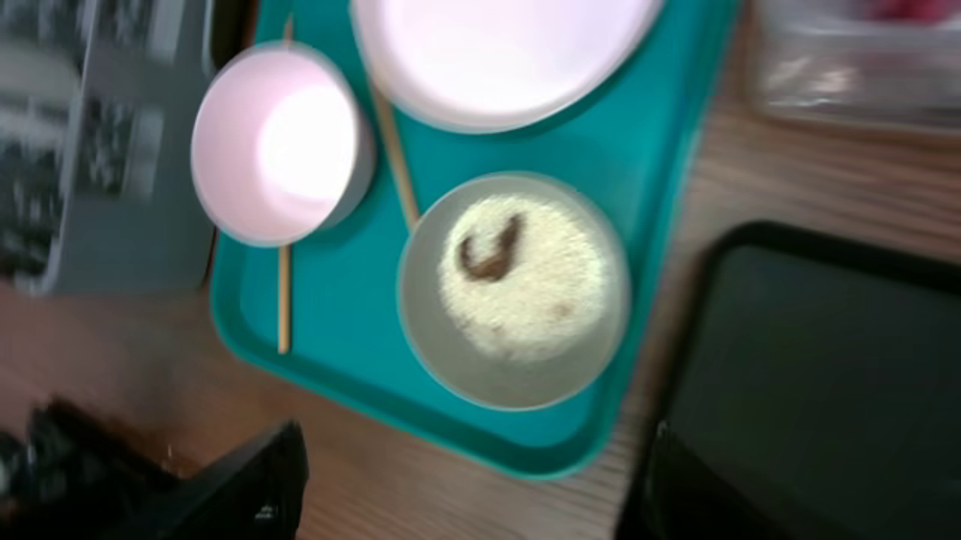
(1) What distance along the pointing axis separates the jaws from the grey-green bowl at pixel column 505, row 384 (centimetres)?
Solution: 14.3
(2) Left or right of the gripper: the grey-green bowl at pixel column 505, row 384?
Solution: right
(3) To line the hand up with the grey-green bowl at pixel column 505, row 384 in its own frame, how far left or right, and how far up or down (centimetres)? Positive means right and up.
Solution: [1.5, -9.7]
